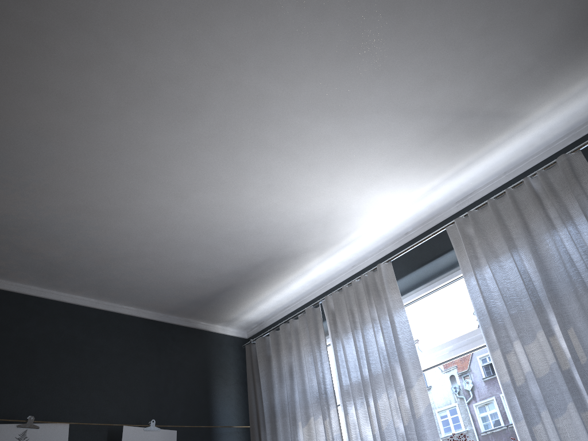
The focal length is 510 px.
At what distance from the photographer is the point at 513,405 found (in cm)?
250

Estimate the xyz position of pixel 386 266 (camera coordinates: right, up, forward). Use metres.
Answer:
(0.61, -0.25, 3.37)

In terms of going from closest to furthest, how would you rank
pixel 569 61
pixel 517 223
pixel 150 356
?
pixel 569 61
pixel 517 223
pixel 150 356

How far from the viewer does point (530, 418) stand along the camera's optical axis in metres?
2.38

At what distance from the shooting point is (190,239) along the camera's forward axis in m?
3.28

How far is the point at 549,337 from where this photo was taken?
243 cm

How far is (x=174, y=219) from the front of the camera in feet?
10.1

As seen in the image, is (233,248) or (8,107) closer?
(8,107)

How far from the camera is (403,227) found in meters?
3.47

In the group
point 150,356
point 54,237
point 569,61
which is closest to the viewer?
point 569,61

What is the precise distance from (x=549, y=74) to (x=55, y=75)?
7.48 feet

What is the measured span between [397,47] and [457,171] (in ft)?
3.46

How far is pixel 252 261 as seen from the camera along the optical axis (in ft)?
11.8

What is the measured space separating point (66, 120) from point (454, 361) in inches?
103

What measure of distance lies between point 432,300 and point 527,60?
1704 mm

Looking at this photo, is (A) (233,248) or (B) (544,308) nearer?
(B) (544,308)

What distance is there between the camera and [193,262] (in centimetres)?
352

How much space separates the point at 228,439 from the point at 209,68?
294 centimetres

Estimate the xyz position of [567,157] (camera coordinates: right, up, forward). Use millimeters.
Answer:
(1408, 366, 2626)

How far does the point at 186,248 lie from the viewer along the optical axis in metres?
3.36

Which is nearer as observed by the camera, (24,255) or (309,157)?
(309,157)

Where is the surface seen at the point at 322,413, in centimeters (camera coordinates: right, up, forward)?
(19, -123, 341)

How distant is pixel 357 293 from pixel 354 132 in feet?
4.15
